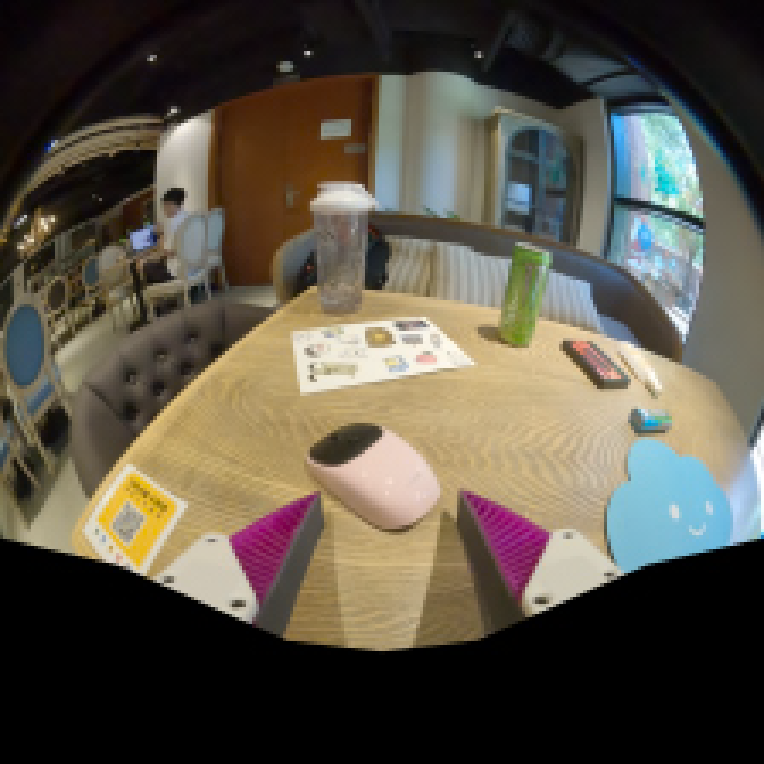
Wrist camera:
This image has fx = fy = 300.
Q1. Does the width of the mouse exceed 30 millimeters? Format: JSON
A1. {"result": true}

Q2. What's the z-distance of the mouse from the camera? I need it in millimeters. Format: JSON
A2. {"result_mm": 197}

